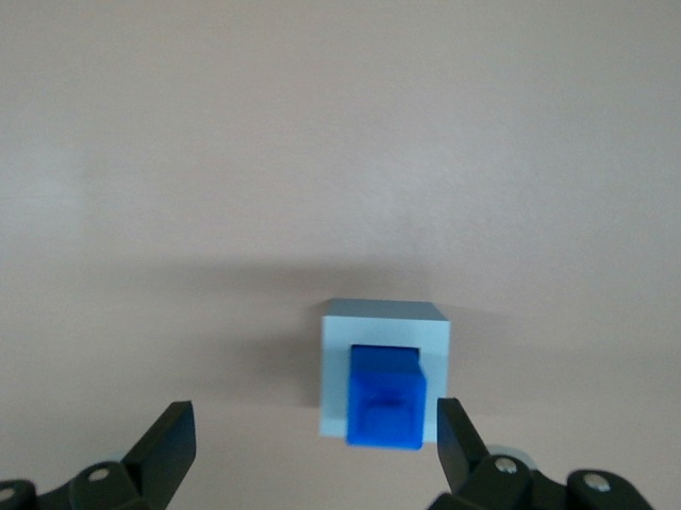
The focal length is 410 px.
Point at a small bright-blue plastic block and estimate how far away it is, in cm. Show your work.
Pixel: (386, 393)
Edge pixels: (383, 447), (390, 347)
Apparent span = √((390 − 383)² + (447 − 347)²) = 100 px
Real span ≈ 6.7 cm
Depth = focal length × real span ÷ apparent span = 410 × 6.7 ÷ 100 = 27.5 cm
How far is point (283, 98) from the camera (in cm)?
36.4
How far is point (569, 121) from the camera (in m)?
0.357
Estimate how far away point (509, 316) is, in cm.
37.1
